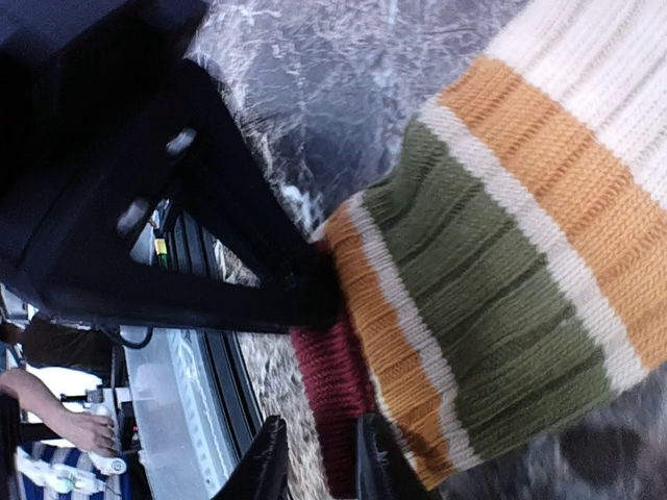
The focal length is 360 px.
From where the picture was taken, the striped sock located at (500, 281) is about 66 millimeters away.
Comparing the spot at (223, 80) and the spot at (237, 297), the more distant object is the spot at (223, 80).
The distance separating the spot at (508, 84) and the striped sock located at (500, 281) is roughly 42 millimeters.
